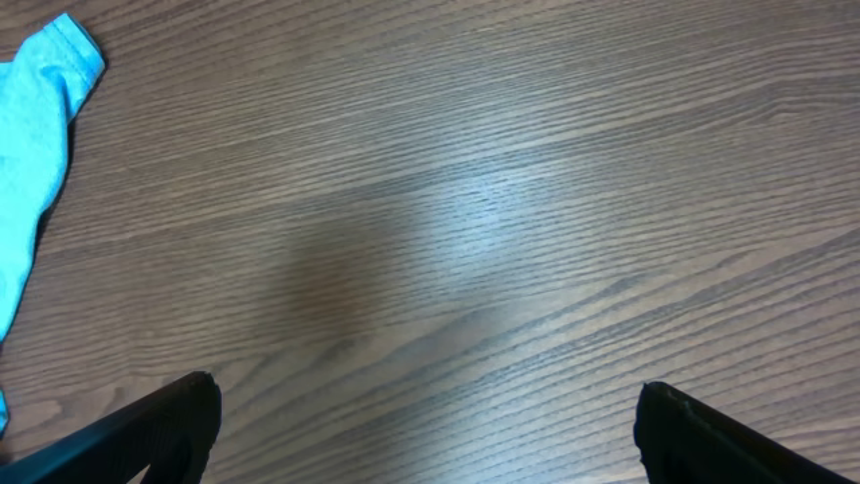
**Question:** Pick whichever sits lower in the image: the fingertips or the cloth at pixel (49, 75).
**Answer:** the fingertips

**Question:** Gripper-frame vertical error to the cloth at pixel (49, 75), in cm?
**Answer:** up 4.9

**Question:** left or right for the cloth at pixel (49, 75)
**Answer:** left

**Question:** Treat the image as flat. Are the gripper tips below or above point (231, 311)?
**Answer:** below

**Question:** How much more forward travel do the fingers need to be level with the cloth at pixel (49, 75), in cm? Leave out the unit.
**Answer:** 19.8

